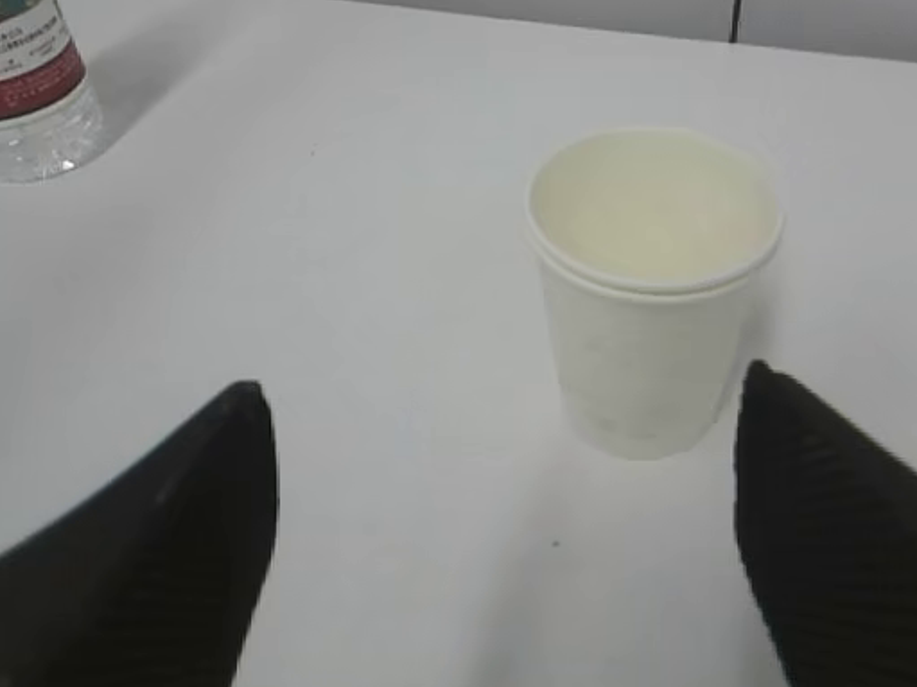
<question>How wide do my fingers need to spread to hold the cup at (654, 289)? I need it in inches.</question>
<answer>Roughly 2.4 inches.</answer>
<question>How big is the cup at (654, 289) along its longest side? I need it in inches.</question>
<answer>Roughly 4.0 inches.</answer>
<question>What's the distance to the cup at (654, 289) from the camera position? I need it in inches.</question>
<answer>Roughly 8.9 inches.</answer>
